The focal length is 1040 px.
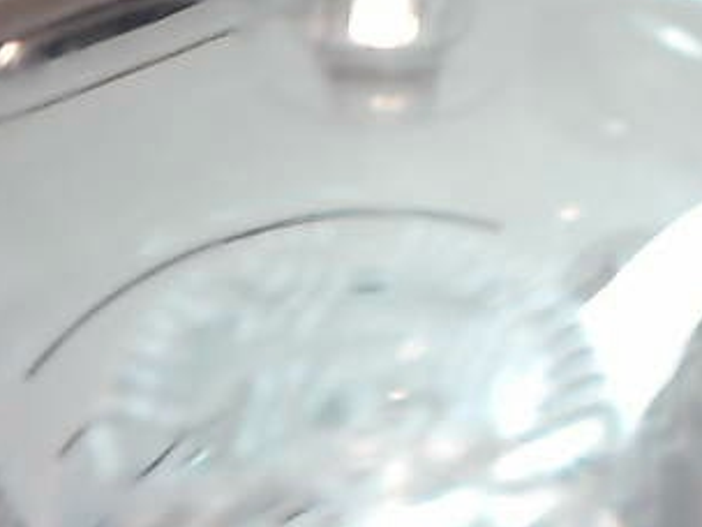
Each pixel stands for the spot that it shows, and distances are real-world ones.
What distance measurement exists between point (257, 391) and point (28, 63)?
4.82 inches

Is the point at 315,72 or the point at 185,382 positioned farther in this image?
the point at 315,72

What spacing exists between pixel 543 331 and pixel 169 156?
9.7 centimetres

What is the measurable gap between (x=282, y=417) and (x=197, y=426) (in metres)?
0.01

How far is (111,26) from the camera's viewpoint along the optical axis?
286 millimetres

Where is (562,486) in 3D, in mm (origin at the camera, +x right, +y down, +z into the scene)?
(37, 39, 185)

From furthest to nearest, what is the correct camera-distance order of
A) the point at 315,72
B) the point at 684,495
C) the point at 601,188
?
1. the point at 315,72
2. the point at 601,188
3. the point at 684,495

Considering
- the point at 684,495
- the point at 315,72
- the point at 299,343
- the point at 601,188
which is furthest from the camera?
the point at 315,72

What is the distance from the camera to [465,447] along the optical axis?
191 millimetres

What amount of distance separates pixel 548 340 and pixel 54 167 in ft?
0.39

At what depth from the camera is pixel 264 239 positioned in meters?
0.23

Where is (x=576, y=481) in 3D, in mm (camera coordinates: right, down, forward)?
(40, 38, 185)

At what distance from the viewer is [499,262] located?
0.724ft

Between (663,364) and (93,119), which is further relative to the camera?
(93,119)

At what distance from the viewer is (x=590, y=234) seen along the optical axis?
227 millimetres

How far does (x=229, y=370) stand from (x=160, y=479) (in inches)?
0.97

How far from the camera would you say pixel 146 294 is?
0.22 metres

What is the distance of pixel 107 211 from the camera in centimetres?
23.6

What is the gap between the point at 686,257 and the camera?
0.22 meters

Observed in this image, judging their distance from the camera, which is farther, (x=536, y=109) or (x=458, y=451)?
(x=536, y=109)

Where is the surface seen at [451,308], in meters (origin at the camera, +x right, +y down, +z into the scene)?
(0.020, 0.009, 0.213)

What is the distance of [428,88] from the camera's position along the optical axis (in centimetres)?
26.4

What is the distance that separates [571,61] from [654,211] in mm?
59
